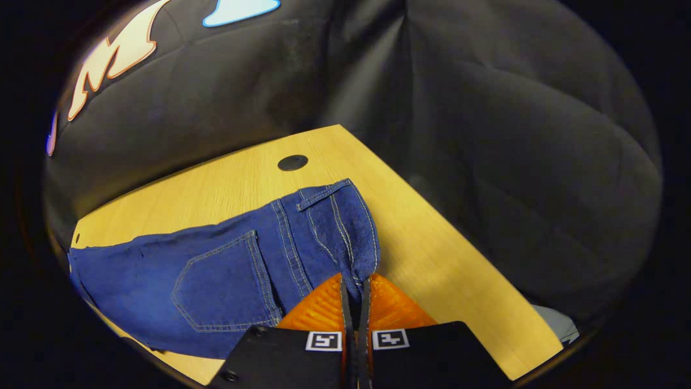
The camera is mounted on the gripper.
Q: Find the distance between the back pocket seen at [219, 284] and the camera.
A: 6.6 inches.
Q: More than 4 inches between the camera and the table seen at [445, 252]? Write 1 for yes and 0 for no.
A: 1
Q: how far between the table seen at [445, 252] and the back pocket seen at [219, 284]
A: 9.8 inches.
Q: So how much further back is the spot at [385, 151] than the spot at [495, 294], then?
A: 21.4 inches.
